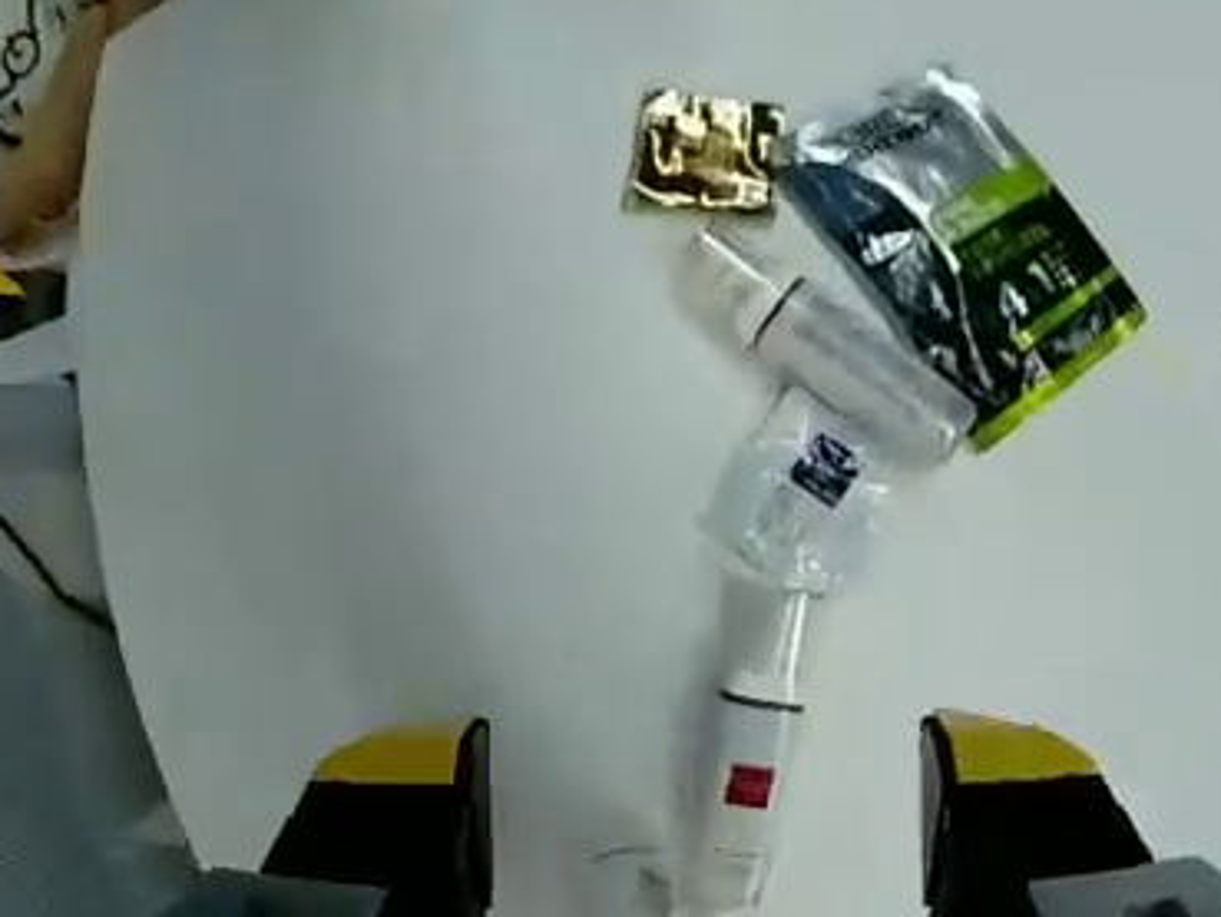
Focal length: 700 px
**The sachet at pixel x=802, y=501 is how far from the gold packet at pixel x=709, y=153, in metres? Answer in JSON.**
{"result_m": 0.153}

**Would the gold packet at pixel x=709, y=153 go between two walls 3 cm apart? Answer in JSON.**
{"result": false}

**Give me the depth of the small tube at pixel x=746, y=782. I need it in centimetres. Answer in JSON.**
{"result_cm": 21.1}

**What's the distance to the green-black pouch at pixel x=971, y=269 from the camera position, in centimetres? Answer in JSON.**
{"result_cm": 28.0}

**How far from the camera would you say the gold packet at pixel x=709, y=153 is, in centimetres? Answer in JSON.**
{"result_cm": 29.0}

